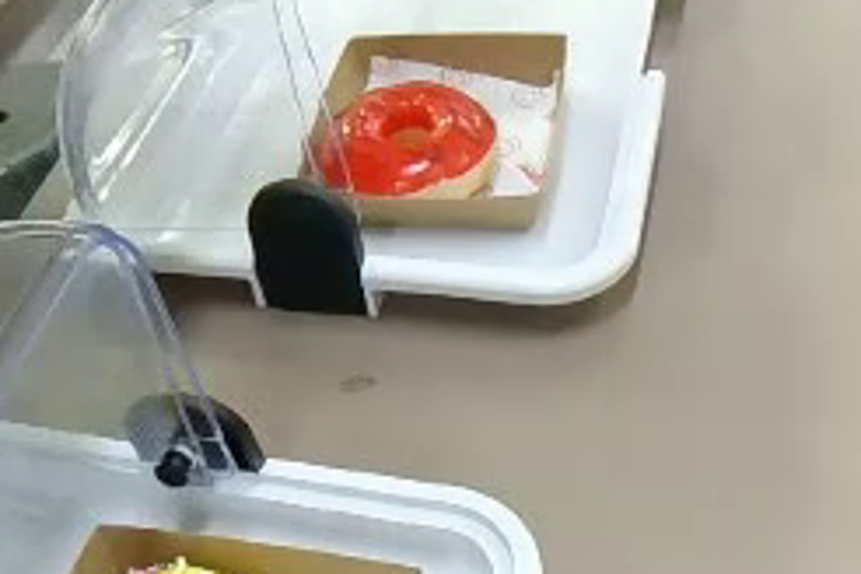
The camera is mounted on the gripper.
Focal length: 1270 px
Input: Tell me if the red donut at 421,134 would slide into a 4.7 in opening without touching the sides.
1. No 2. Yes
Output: 2. Yes
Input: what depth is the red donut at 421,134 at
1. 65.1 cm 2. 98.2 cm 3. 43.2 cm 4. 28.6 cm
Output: 1. 65.1 cm
